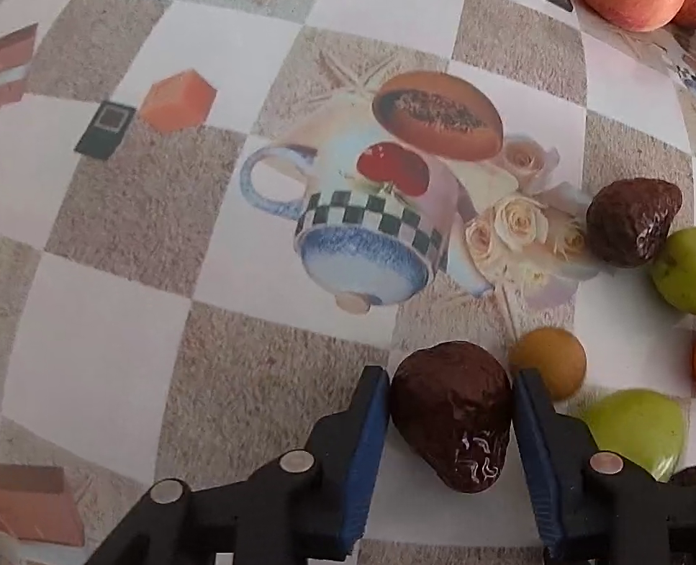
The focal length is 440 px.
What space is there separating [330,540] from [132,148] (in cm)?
14.6

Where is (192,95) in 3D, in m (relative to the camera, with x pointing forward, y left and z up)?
(0.157, 0.065, 0.071)

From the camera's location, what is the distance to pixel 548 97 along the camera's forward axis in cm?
17.0

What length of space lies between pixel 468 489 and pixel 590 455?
4.6cm

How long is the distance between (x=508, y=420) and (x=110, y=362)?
12.5cm

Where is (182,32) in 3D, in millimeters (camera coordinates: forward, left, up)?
(164, 79, 106)

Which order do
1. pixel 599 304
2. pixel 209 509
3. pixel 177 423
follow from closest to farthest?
pixel 209 509, pixel 177 423, pixel 599 304

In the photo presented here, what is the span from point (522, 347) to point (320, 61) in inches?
5.30

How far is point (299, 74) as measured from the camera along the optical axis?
6.42 inches

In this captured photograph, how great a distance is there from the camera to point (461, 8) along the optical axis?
18.1cm

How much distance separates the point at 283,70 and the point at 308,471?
0.483 feet

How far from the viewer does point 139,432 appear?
4.94 inches

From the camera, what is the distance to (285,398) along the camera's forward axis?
0.13 m

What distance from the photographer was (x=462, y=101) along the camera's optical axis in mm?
166

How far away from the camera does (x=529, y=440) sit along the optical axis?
0.306ft

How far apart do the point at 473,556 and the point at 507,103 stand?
17.7cm

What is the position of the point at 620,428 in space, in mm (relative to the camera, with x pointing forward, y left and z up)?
(108, -78, -45)

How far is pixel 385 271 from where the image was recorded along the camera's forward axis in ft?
0.48

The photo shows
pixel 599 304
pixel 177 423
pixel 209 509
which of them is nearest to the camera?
pixel 209 509

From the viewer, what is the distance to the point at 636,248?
132 mm

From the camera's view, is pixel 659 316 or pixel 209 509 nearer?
pixel 209 509

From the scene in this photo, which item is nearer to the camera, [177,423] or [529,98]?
[177,423]
